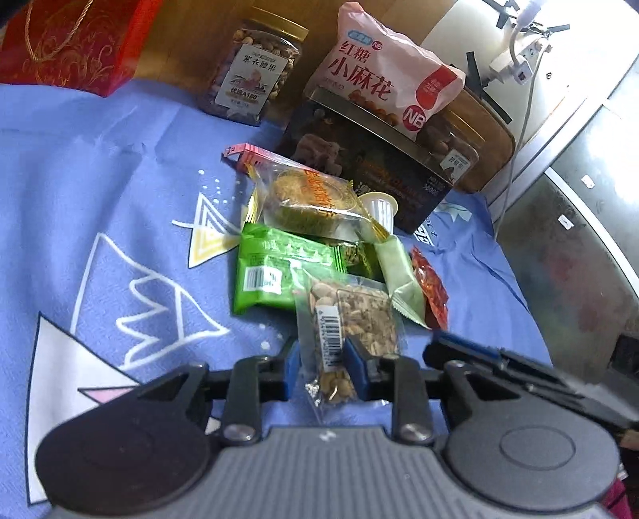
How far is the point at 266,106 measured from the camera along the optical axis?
346 mm

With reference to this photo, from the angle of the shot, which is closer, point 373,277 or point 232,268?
point 232,268

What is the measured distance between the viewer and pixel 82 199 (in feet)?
0.450

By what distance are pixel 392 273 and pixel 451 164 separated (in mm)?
349

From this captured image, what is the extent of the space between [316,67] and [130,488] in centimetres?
49.7

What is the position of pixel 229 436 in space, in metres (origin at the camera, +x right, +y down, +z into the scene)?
(-0.022, 0.037, 0.058)

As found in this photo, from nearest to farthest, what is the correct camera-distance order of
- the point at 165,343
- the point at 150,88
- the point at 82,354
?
the point at 82,354
the point at 165,343
the point at 150,88

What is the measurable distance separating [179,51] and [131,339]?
0.421m

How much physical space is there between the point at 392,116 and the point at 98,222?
0.404 metres

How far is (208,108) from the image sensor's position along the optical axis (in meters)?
0.316

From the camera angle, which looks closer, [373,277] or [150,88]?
[373,277]

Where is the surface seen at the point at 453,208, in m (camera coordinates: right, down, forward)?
(0.254, -0.132, 0.550)

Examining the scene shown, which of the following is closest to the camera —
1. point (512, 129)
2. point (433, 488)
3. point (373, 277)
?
point (433, 488)

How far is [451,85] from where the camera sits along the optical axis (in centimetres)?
39.2

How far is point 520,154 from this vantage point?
1.951 ft

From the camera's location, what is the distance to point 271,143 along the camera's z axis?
1.130ft

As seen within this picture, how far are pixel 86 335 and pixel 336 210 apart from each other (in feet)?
0.601

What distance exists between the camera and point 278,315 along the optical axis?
0.178 metres

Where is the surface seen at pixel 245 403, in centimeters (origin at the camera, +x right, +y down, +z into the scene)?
(-2.1, 3.4, 7.0)

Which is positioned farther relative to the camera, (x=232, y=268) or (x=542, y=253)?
(x=542, y=253)

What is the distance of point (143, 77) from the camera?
29.3cm

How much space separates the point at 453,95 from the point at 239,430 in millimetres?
537

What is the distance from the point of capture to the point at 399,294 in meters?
0.216
